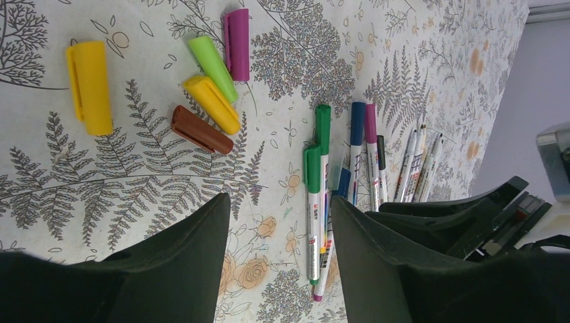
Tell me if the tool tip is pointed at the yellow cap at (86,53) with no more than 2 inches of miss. No
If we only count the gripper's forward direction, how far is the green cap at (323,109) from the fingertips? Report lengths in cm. 10.5 centimeters
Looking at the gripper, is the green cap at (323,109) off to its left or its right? Right
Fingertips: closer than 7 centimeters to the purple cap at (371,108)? No
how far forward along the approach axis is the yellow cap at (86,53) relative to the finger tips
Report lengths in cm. 3.5 centimeters
